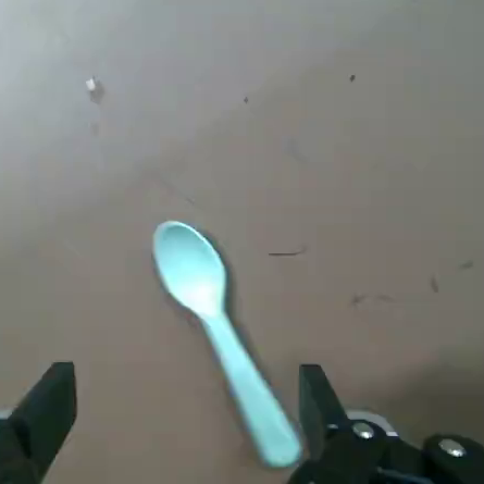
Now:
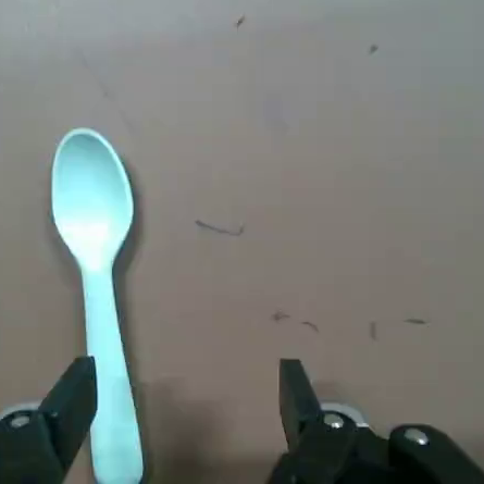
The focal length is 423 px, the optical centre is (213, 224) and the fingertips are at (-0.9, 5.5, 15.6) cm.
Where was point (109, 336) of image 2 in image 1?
[239, 359]
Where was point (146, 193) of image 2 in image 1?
[227, 248]
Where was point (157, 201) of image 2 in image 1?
[237, 250]
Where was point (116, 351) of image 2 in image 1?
[248, 366]
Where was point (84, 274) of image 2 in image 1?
[206, 322]
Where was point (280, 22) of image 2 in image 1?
[275, 87]
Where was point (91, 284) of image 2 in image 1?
[213, 327]
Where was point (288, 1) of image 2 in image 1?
[276, 69]
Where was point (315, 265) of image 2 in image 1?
[370, 252]
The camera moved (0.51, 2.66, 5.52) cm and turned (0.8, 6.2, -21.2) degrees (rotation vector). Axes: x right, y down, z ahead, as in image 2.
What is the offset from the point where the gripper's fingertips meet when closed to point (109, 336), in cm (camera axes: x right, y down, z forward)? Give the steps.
Match in image 1: (239, 359)
Lens distortion: small
Corrected for the turn = (239, 359) rotated by (-0.8, -6.2, 21.2) degrees = (142, 358)
Disparity in x = 142 − 109 = 33 px
Pixels from centre = 142 − 213 = -71 px
Depth = (focal length × move right − pixels from centre × move ahead) ÷ disparity = (423 × 0.51 − (-71) × 5.52) ÷ 33 = (215.73 − (-391.92)) ÷ 33 = 607.65 ÷ 33 = 18.4 cm
Right of the camera = (x − centre x) × depth ÷ focal length = (109 − 213) × 18.4 ÷ 423 = -4.5 cm
Down from the camera = (y − centre y) × depth ÷ focal length = (336 − 224) × 18.4 ÷ 423 = 4.9 cm
Offset = (right, down, depth) − fingertips = (-4.5, 4.9, 18.4) − (-0.9, 5.5, 15.6) = (-3.6, -0.6, 2.8) cm
Between the fingers? no
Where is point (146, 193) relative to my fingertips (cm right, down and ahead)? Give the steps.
Match in image 1: (227, 248)
Lens distortion: small
Corrected for the turn = (227, 248) rotated by (-0.8, -6.2, 21.2) degrees = (171, 249)
Disparity in y = 249 − 193 = 56 px
Pixels from centre = 249 − 224 = 25 px
Depth = (focal length × move down − pixels from centre × move ahead) ÷ disparity = (423 × 2.66 − 25 × 5.52) ÷ 56 = (1125.18 − 138) ÷ 56 = 987.18 ÷ 56 = 17.6 cm
Right of the camera = (x − centre x) × depth ÷ focal length = (146 − 213) × 17.6 ÷ 423 = -2.8 cm
Down from the camera = (y − centre y) × depth ÷ focal length = (193 − 224) × 17.6 ÷ 423 = -1.3 cm
Offset = (right, down, depth) − fingertips = (-2.8, -1.3, 17.6) − (-0.9, 5.5, 15.6) = (-1.9, -6.8, 2.0) cm
Between the fingers? no
